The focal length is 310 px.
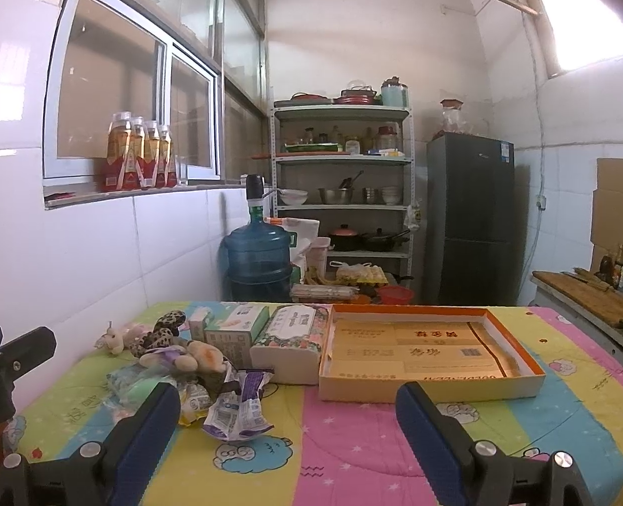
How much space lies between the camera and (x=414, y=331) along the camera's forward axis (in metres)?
0.492

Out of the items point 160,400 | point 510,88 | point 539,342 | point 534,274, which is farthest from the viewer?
point 510,88

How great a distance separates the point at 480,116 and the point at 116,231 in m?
2.834

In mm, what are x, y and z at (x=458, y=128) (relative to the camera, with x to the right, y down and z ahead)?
(1161, -1018, 2093)

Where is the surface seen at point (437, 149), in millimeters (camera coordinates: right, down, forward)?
(917, -777, 2023)

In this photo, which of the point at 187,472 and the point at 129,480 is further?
the point at 187,472

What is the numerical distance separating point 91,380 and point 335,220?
2224 mm

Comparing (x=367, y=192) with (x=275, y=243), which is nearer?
(x=275, y=243)

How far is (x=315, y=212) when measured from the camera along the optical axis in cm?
242.7

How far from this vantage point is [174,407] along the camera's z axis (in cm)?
9.5

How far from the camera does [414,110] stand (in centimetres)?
229.7

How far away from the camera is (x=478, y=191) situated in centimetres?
187.9

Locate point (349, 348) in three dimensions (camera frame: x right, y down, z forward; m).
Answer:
(0.057, 0.141, 0.440)

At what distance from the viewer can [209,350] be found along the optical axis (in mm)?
336

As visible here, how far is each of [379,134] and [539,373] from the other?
2318 mm

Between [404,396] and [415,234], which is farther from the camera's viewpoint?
[415,234]

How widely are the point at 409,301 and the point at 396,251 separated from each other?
894mm

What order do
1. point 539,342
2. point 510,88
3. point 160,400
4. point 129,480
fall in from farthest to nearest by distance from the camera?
point 510,88
point 539,342
point 160,400
point 129,480

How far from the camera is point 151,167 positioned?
0.674 meters

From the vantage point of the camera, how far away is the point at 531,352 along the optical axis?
1.303ft

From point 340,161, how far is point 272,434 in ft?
7.097

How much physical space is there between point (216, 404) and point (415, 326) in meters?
0.365

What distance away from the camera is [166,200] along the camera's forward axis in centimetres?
76.6
